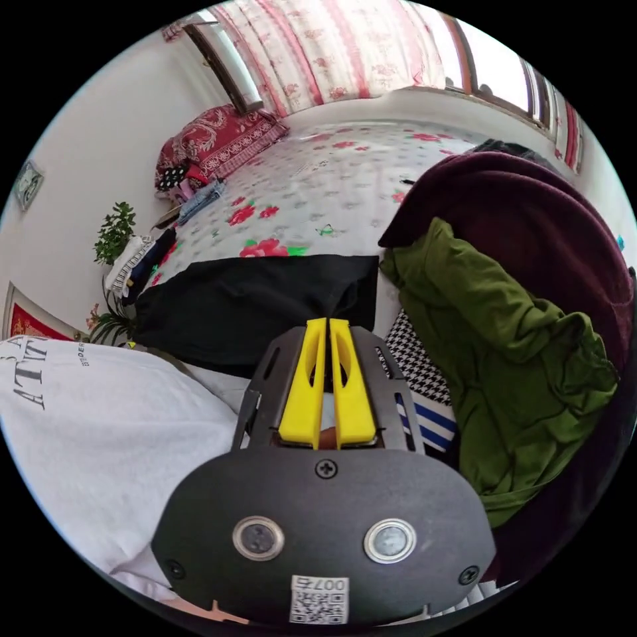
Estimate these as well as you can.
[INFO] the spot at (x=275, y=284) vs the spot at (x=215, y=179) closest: The spot at (x=275, y=284)
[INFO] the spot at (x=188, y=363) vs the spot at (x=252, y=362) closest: The spot at (x=252, y=362)
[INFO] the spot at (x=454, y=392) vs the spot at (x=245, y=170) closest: The spot at (x=454, y=392)
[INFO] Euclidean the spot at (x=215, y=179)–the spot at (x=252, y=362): 1.600 m
